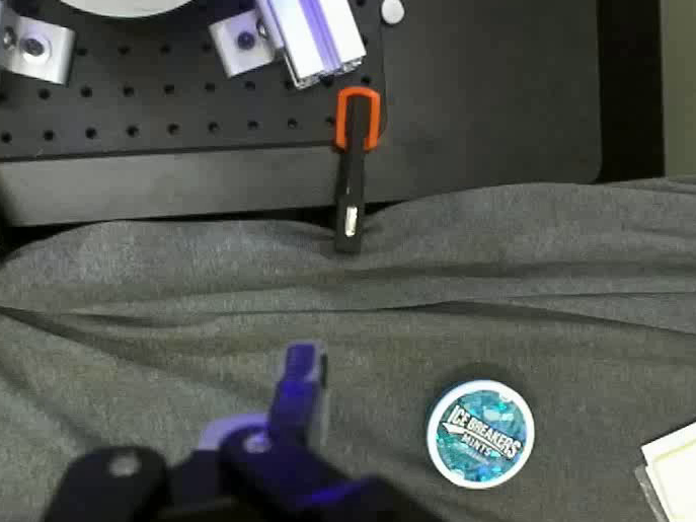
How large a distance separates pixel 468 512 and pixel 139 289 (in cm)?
27.9

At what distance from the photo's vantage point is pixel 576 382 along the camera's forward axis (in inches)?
21.00

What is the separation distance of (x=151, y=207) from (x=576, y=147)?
0.971 ft

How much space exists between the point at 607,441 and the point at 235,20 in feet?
1.290

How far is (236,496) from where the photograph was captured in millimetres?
111

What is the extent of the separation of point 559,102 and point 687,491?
0.307m

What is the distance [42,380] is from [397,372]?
23.7cm

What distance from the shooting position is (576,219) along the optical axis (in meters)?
0.520

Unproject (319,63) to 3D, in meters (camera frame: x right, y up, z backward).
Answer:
(-0.017, 0.124, -0.475)

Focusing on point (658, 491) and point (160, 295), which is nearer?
point (160, 295)

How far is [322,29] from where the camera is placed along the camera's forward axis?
1.549 ft

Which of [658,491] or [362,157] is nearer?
[362,157]

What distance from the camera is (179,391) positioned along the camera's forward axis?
509mm

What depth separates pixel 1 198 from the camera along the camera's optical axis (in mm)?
490

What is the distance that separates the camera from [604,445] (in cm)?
53.8

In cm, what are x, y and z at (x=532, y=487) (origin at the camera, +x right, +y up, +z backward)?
(13.6, -16.7, -53.4)

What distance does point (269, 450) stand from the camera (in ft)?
0.372

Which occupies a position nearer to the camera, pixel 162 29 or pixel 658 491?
pixel 162 29

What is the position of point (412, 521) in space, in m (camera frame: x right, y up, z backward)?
(0.008, -0.032, -0.089)

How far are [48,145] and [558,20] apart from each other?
350 millimetres

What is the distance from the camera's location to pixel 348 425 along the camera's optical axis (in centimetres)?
52.0
